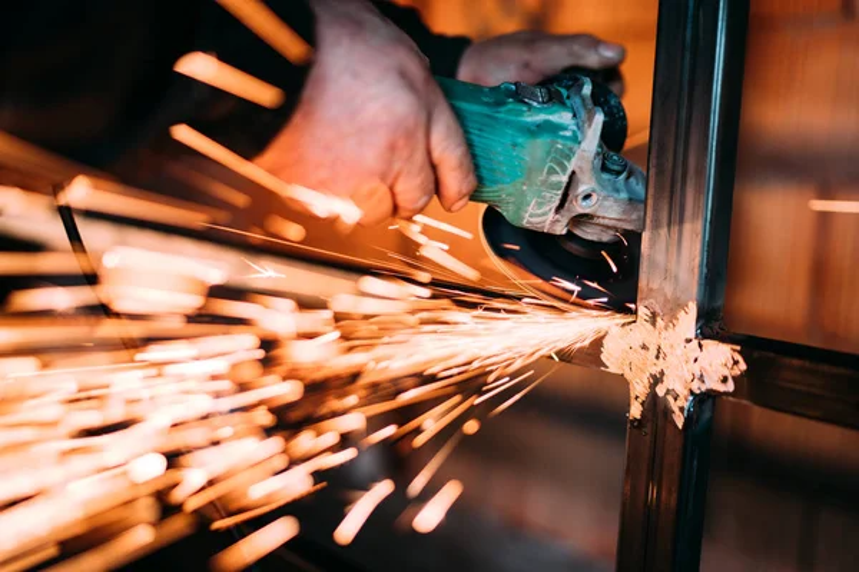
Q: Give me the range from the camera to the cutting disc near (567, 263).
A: 759 mm
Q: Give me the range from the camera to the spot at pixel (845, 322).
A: 680 mm
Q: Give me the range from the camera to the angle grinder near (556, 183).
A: 682 mm
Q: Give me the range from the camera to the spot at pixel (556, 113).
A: 679 mm
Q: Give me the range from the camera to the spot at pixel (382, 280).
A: 909 mm
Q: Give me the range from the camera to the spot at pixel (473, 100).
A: 673 mm
